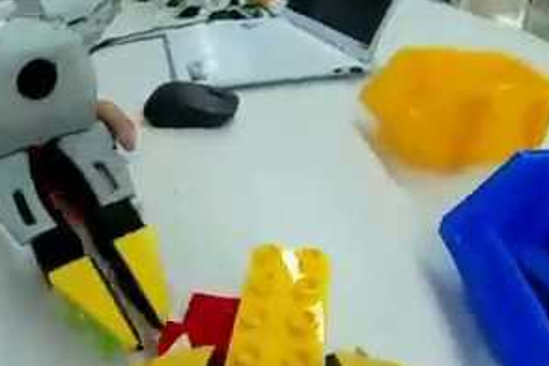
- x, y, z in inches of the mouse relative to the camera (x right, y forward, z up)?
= (-3.1, 14.6, 2.4)
